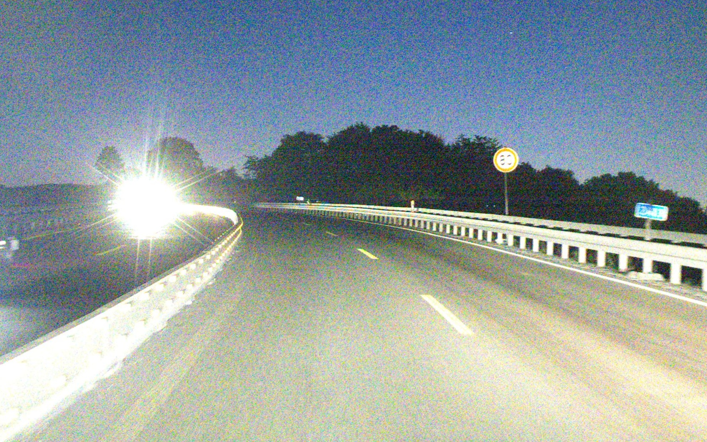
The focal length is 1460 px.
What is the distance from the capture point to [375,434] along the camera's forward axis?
362 inches

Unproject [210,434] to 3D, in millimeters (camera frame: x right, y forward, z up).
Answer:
(-891, 9147, -1322)

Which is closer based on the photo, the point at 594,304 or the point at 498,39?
the point at 594,304

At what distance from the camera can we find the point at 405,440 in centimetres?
891

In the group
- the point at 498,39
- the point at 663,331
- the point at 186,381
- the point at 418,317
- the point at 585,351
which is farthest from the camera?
the point at 498,39

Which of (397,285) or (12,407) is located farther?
(397,285)

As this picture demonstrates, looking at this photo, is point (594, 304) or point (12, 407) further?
point (594, 304)

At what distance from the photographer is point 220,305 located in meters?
19.2

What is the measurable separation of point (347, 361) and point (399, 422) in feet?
11.2

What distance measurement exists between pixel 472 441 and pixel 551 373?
135 inches

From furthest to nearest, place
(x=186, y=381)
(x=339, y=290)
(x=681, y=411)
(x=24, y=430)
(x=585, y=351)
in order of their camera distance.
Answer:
(x=339, y=290)
(x=585, y=351)
(x=186, y=381)
(x=681, y=411)
(x=24, y=430)

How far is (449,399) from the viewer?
10.9 m

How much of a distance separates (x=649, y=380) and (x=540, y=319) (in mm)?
5727

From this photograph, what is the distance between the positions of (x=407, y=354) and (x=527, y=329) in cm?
309

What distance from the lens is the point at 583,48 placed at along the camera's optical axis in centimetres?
4474

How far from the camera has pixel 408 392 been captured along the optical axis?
443 inches

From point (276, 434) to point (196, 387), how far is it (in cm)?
227

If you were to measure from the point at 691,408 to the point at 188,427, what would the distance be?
3578 millimetres

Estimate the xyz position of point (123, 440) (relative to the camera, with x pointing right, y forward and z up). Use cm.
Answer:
(-139, 889, -132)

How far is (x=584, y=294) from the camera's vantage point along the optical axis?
852 inches

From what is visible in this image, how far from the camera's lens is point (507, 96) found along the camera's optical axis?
44.9 m

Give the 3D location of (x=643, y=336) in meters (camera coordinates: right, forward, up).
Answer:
(3.10, 15.63, -1.22)

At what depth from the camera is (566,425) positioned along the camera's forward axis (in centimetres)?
965
